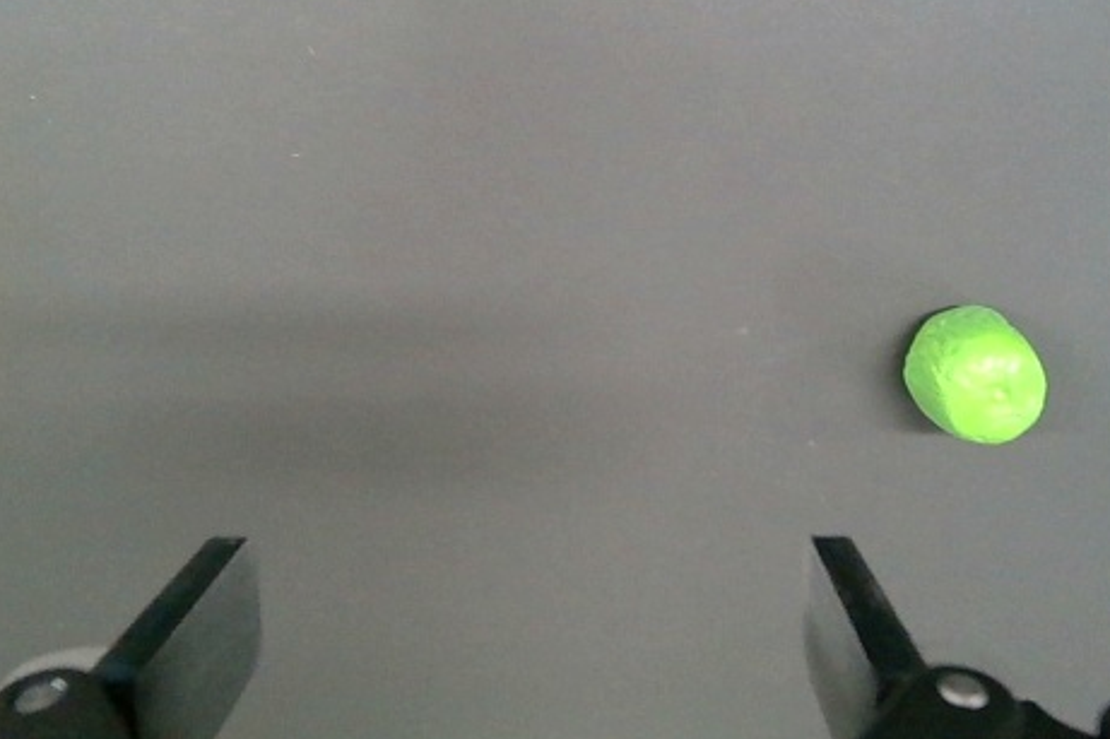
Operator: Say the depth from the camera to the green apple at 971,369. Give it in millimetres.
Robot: 512 millimetres.
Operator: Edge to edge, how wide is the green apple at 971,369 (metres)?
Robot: 0.079 metres.
